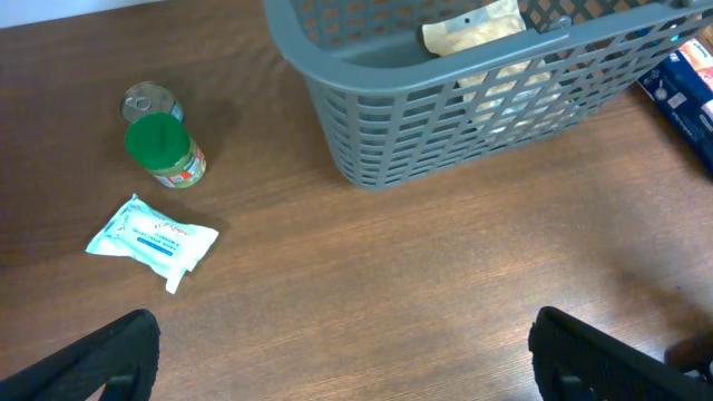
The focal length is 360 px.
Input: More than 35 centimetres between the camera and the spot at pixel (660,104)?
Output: Yes
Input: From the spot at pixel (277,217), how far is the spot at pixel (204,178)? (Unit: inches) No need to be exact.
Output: Close to 5 inches.
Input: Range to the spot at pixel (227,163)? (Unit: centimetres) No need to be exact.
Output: I'd say 50 centimetres.
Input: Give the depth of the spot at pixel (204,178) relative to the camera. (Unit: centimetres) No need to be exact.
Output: The depth is 49 centimetres.
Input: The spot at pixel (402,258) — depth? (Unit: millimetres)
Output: 451 millimetres from the camera.
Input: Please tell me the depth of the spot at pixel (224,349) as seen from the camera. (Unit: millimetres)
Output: 409 millimetres, roughly.
